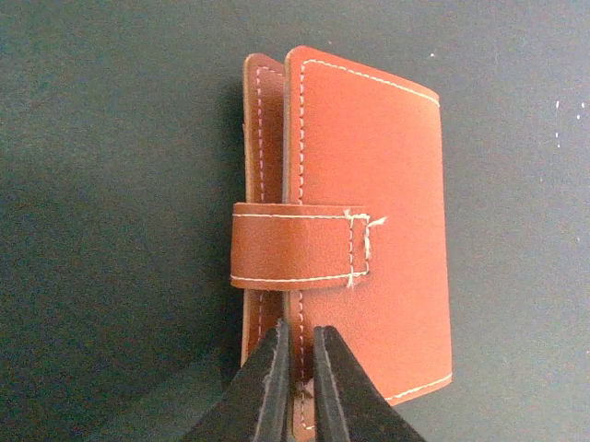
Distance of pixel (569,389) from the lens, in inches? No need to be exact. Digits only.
8
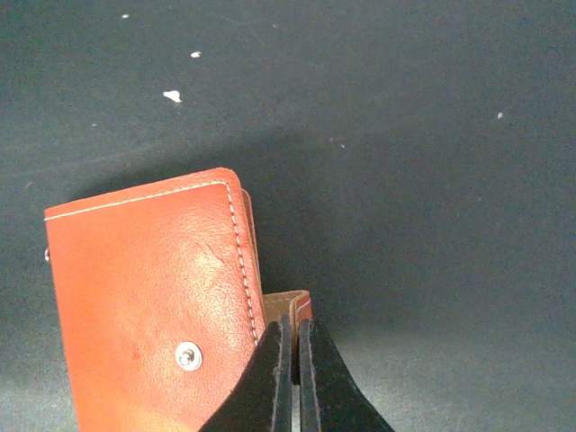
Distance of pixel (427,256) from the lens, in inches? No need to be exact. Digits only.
5
